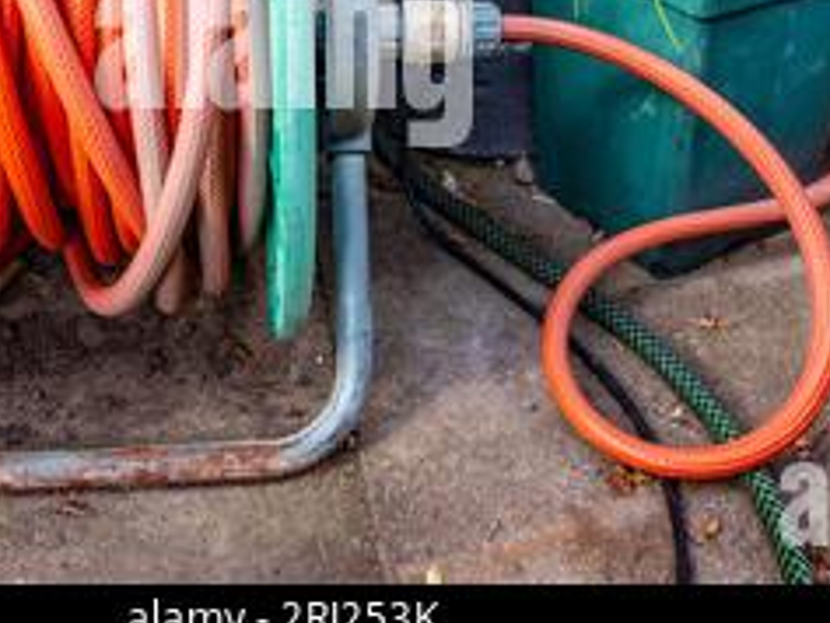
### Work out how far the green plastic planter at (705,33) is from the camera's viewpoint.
roughly 35.3 inches

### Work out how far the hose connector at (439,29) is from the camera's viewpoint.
roughly 31.7 inches

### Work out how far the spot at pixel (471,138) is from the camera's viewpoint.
roughly 43.3 inches

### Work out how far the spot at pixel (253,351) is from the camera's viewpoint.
roughly 36.2 inches

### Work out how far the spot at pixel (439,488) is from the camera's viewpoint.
roughly 32.3 inches

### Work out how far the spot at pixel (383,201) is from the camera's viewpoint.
roughly 41.5 inches

